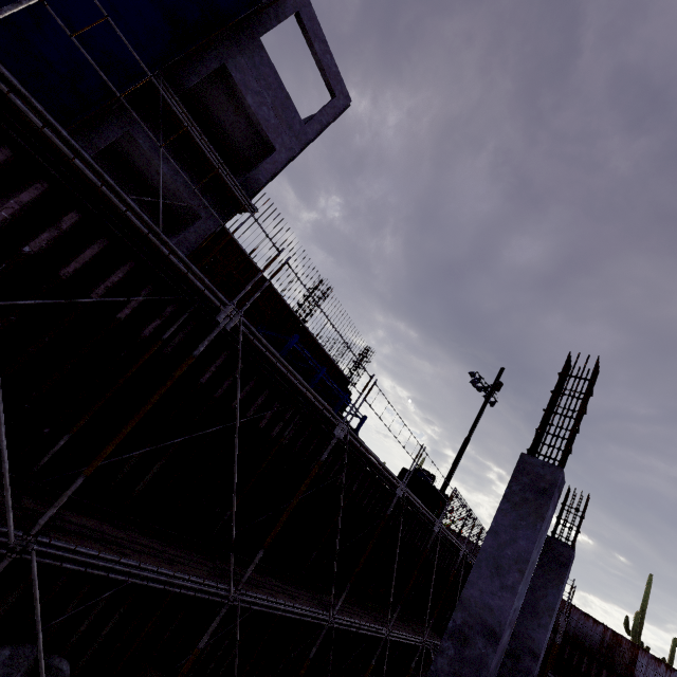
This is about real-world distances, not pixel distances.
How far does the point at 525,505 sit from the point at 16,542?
22.5ft

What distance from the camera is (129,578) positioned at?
5203mm

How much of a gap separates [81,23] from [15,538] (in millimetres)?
9764

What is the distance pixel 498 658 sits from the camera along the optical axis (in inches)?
176

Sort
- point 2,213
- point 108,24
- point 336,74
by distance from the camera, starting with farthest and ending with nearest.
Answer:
1. point 336,74
2. point 108,24
3. point 2,213

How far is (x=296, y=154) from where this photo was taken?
13.5m

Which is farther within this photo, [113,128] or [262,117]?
[262,117]

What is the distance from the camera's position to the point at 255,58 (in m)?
11.6

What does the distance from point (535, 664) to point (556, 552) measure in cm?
235

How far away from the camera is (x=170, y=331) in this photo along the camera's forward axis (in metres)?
6.38

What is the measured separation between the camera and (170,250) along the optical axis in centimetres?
505

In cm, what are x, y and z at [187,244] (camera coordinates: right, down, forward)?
(-496, -308, 1114)

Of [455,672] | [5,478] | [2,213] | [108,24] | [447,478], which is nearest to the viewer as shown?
[5,478]

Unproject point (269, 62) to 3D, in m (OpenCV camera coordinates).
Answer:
(-2.44, -9.69, 11.91)

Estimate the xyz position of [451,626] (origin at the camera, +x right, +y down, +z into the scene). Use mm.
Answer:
(1544, 3952, 4641)

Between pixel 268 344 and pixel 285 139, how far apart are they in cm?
1021

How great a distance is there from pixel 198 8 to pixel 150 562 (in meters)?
12.4

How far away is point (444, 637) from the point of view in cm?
460

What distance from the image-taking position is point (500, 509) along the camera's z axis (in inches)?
206

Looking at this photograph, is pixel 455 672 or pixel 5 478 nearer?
pixel 5 478

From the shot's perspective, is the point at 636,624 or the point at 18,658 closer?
the point at 18,658

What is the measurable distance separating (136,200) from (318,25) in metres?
9.72

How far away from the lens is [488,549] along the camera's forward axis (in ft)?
16.4
